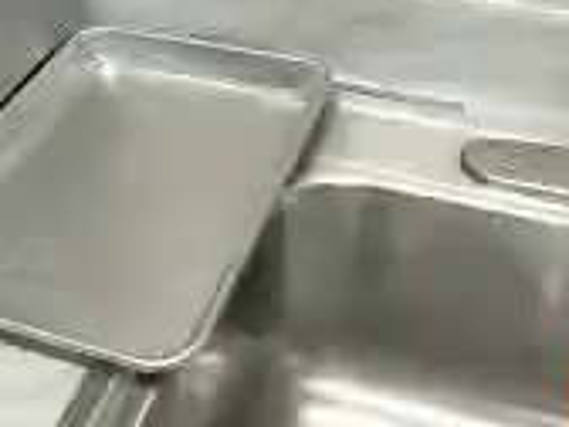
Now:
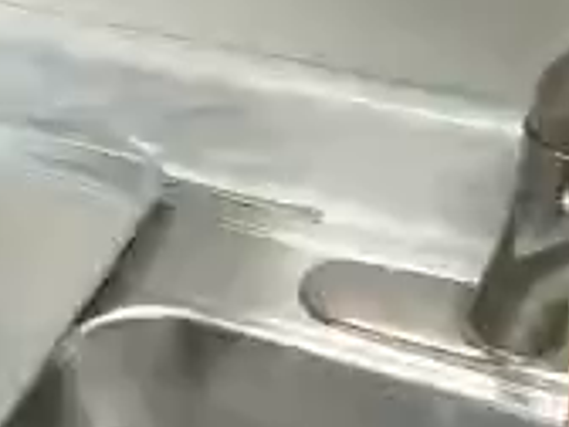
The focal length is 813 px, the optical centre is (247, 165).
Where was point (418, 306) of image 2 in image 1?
[564, 171]
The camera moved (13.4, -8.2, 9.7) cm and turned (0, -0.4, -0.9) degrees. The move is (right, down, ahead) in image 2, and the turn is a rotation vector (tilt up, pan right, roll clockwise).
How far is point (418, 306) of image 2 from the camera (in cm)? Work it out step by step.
Same point in image 1: (564, 171)
Lens distortion: small
Corrected for the turn = (564, 171) rotated by (0, 0.4, 0.9) degrees = (570, 176)
Parallax in x = 570 - 418 = 152 px
Pixels from centre = 570 - 247 = 323 px
Depth = (focal length * move right - pixels from centre * move ahead) / parallax = (813 * 13.4 - 323 * 9.7) / 152 = (10894.2 - 3133.1) / 152 = 7761.1 / 152 = 51.1 cm
